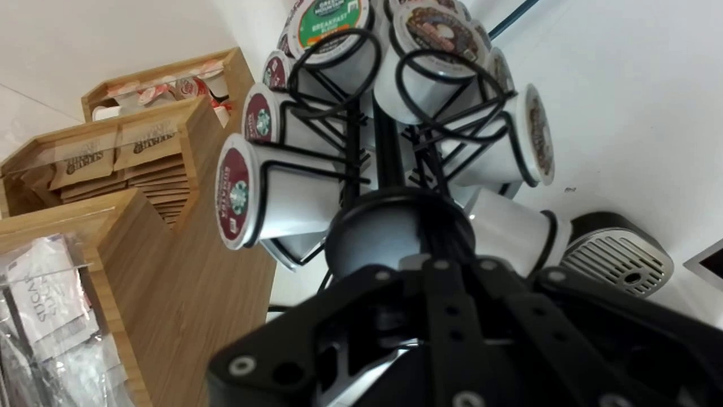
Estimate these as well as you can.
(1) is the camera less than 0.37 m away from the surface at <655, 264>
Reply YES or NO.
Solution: NO.
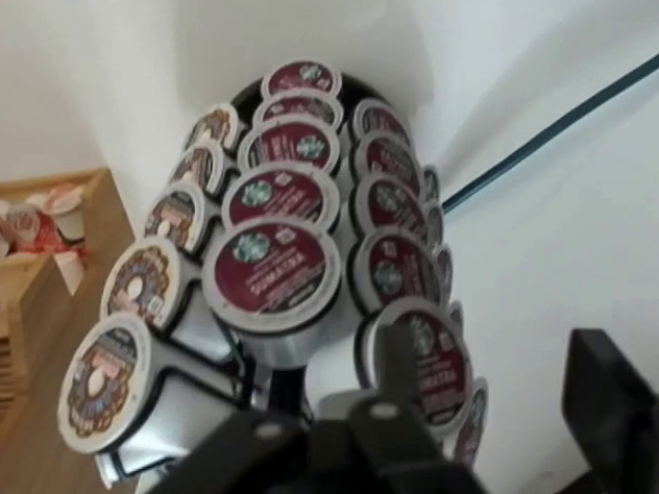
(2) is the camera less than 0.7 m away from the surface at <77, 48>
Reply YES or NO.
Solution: YES.
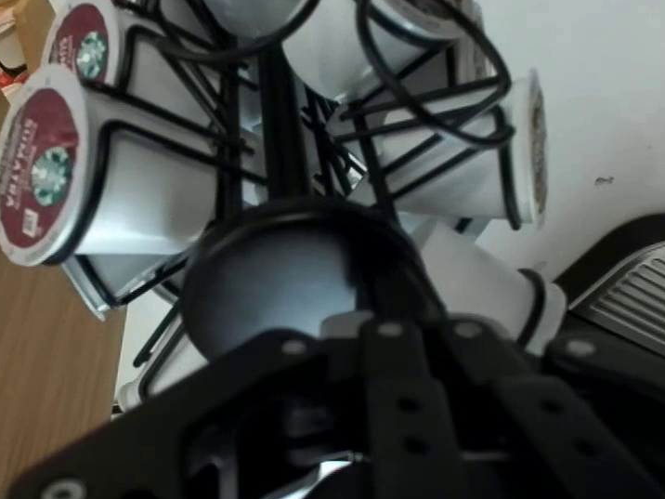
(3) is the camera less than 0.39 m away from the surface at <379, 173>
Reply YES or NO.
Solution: YES.
